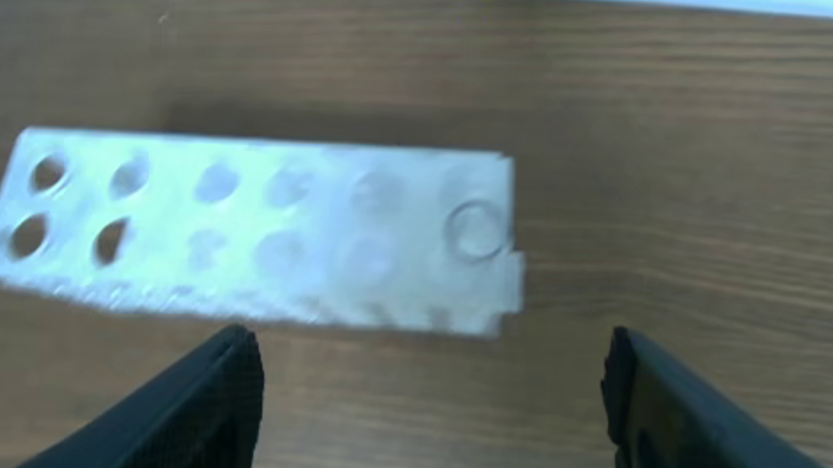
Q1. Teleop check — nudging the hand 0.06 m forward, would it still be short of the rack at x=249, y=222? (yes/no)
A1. Yes.

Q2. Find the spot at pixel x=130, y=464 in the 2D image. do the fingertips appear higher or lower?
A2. In the 2D image, the fingertips appear higher than the spot at pixel x=130, y=464.

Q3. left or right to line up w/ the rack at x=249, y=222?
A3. For the rack at x=249, y=222, it's left.

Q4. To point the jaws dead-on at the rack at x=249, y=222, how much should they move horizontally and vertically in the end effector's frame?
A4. You'd move 0.063 m to the left and 0.030 m down.

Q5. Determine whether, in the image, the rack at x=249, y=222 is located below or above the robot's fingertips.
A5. In the image, the rack at x=249, y=222 is above the robot's fingertips.

